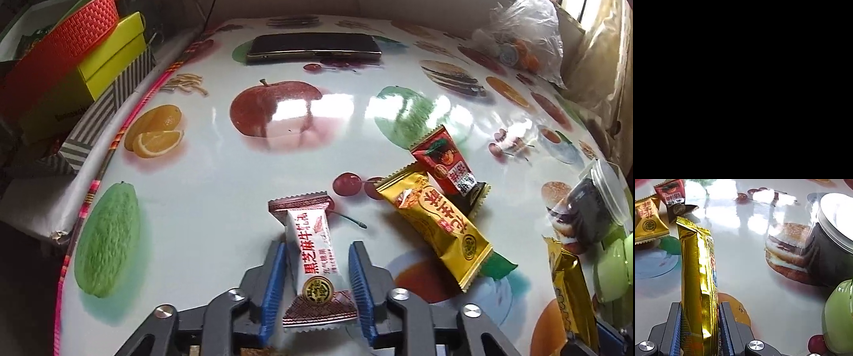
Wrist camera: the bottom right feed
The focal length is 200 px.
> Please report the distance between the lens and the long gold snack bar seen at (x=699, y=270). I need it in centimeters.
It's roughly 11.9 cm from the lens.
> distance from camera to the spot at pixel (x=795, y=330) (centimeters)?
It's about 15.0 cm away.
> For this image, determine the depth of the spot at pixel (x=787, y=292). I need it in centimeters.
Maybe 16.9 cm.
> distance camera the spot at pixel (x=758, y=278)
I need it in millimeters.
It's 175 mm away.
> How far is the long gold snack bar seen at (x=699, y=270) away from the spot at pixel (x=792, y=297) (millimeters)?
approx 89 mm
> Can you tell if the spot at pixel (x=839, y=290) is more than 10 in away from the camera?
nope
